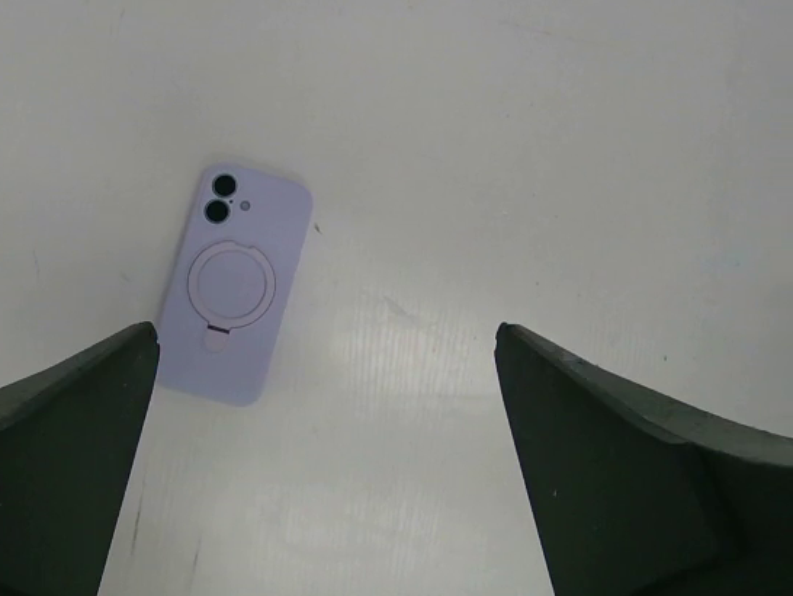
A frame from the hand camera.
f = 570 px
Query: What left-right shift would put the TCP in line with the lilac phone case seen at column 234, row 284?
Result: 0.062 m left.
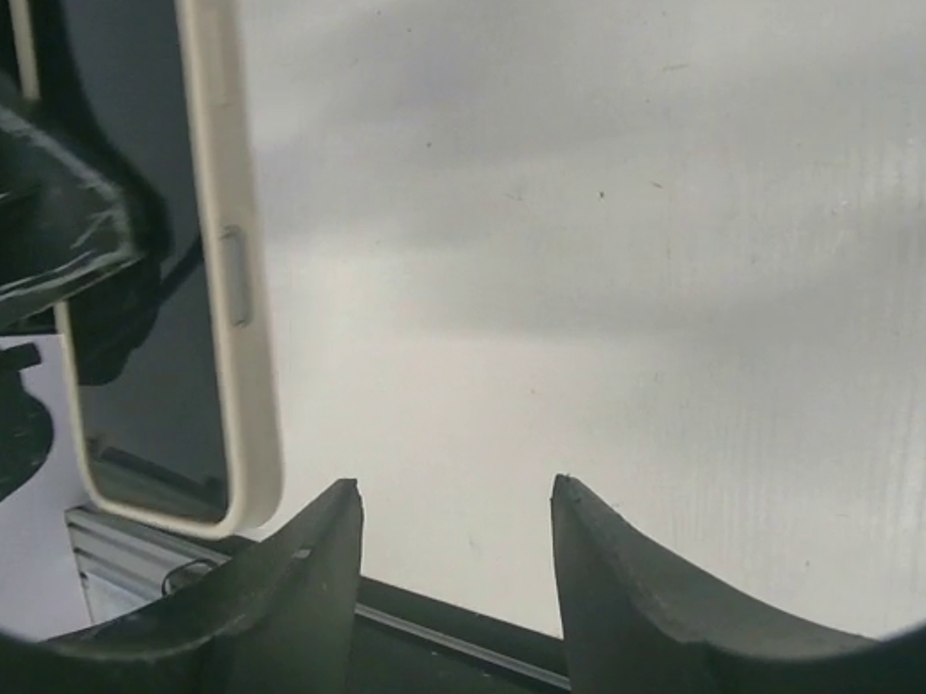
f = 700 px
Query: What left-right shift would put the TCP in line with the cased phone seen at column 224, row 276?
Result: 0.043 m left.
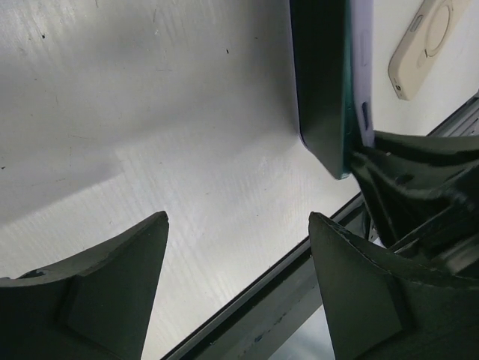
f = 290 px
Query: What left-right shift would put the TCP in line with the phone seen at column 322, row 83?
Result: 0.050 m right.
